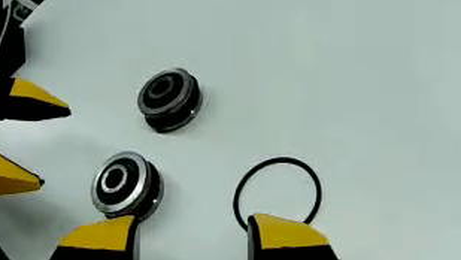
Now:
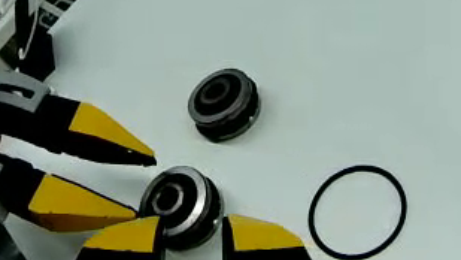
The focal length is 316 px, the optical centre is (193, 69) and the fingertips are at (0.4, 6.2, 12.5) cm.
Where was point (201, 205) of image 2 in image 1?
[141, 186]
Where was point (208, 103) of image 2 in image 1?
[154, 98]
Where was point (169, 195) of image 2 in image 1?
[115, 175]
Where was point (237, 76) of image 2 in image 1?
[181, 75]
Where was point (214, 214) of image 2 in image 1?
[153, 194]
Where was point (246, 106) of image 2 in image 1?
[187, 101]
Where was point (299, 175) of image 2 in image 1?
[229, 163]
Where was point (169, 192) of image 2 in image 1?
[115, 173]
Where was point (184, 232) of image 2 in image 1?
[124, 209]
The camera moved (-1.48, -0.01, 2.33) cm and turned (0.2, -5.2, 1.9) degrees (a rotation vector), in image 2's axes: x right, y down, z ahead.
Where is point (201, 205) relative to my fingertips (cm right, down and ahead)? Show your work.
Same point in image 1: (141, 186)
Lens distortion: too large to triangulate
Estimated depth ≈ 13.6 cm
Right of the camera ≈ 0.4 cm
Down from the camera ≈ 6.3 cm
Offset = (right, down, depth) - fingertips = (0.4, 6.3, 13.6) - (0.4, 6.2, 12.5) = (0.0, 0.1, 1.1) cm
Would the fingertips close on that exact spot? maybe
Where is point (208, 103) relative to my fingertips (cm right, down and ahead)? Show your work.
Same point in image 1: (154, 98)
Lens distortion: small
Corrected for the turn = (154, 98) rotated by (-0.2, 5.2, -1.9) degrees = (184, 100)
Parallax in x = 184 - 208 = -24 px
Pixels from centre = 184 - 193 = -9 px
Depth = (focal length · move right - pixels from centre · move ahead) / parallax = (316 · (-1.48) - (-9) · 2.33) / (-24) = (-467.68 - (-20.97)) / (-24) = -446.71 / (-24) = 18.6 cm
Right of the camera = (x - centre x) · depth / focal length = (208 - 193) · 18.6 / 316 = 0.9 cm
Down from the camera = (y - centre y) · depth / focal length = (103 - 69) · 18.6 / 316 = 2.0 cm
Offset = (right, down, depth) - fingertips = (0.9, 2.0, 18.6) - (0.4, 6.2, 12.5) = (0.5, -4.2, 6.1) cm
Would the fingertips close on that exact spot? no
